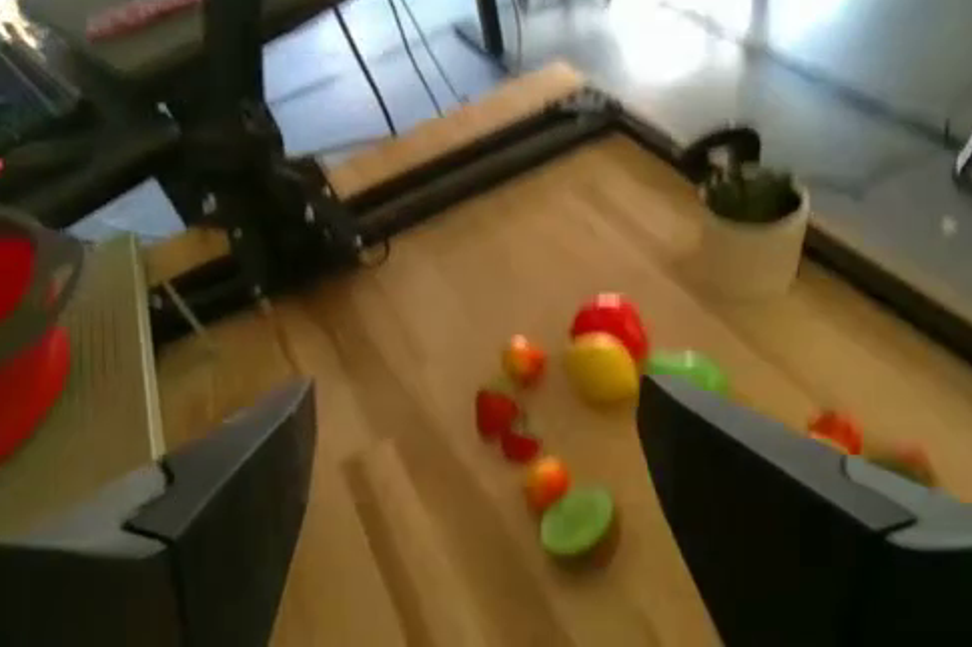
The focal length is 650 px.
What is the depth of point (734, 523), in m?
0.079
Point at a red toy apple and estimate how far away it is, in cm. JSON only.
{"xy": [608, 315], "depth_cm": 49.7}
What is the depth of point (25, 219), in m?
0.388
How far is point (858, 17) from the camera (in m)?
2.276
